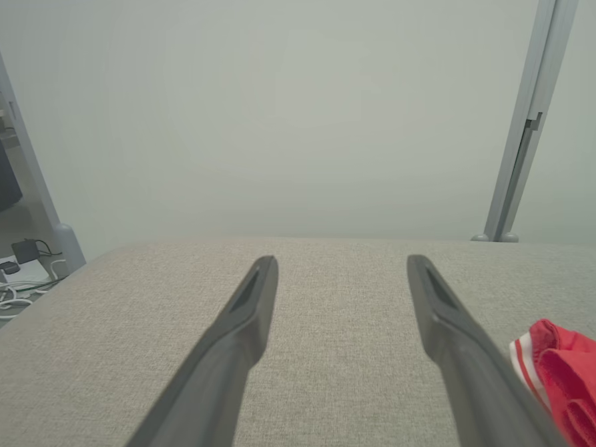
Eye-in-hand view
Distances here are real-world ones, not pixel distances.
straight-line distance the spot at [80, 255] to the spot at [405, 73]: 84.5cm
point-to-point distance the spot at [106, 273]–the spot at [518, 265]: 46.5cm
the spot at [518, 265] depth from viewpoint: 33.5cm
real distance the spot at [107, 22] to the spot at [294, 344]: 67.2cm
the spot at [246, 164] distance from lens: 70.2cm
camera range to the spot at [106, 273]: 39.3cm
